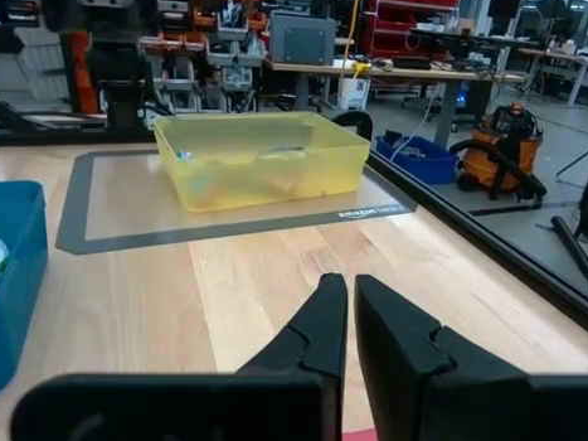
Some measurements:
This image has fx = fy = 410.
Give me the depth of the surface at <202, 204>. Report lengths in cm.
about 47.7 centimeters

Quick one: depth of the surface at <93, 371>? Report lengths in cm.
about 27.2 centimeters

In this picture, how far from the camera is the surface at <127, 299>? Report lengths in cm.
about 33.9 centimeters

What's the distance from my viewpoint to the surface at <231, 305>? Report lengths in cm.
about 33.9 centimeters

